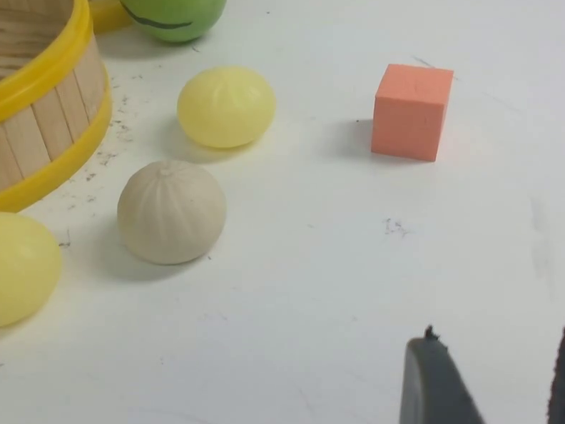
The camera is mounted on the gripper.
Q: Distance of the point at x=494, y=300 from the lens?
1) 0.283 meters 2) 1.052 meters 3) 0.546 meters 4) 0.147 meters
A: 1
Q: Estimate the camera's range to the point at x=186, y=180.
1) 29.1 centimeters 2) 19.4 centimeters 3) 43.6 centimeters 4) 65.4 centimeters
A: 1
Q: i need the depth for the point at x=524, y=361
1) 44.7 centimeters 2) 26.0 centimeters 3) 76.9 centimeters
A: 2
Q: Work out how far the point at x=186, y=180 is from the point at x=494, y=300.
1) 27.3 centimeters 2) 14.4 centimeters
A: 2
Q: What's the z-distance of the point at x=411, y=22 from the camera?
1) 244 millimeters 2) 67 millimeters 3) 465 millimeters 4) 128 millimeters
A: 3
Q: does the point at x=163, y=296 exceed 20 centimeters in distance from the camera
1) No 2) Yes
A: 2
